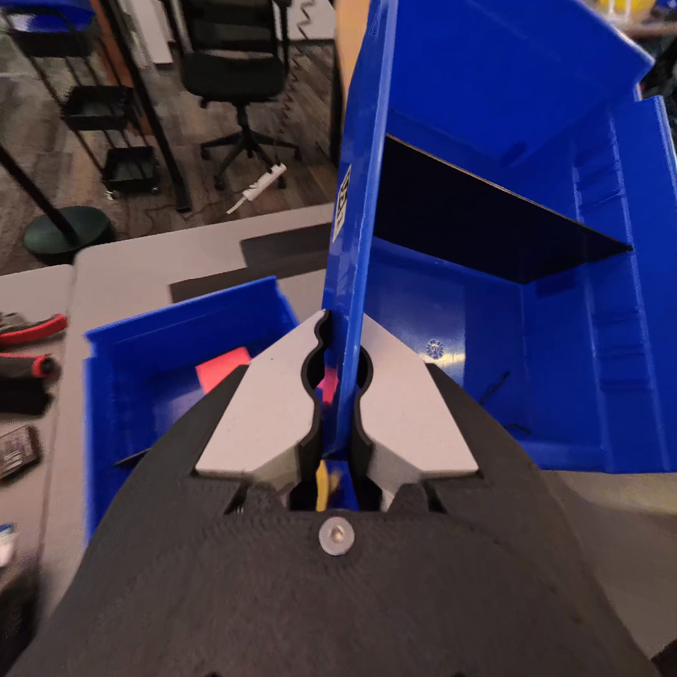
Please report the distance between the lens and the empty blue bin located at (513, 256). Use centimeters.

21.5 cm

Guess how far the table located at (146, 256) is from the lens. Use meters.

0.503 m

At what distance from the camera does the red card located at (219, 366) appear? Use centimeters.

37.0 cm

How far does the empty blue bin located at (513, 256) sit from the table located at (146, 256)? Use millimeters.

558 mm

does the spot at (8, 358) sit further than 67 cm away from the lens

no

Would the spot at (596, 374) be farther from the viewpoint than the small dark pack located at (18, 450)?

no

